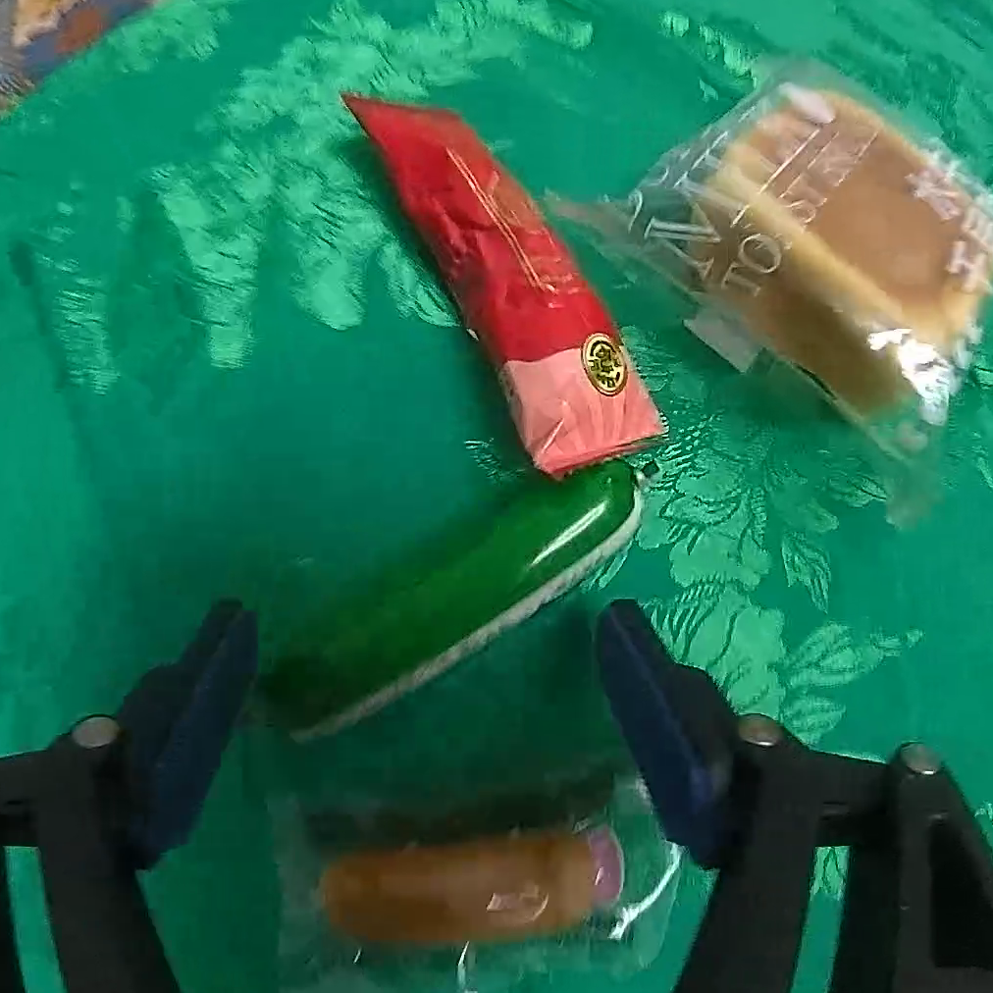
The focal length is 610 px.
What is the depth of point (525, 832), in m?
0.11
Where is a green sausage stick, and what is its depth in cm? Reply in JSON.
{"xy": [499, 568], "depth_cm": 12.1}
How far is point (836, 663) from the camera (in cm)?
11.8
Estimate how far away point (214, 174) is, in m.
0.19
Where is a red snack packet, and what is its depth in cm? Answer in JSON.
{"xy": [581, 404], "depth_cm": 12.7}
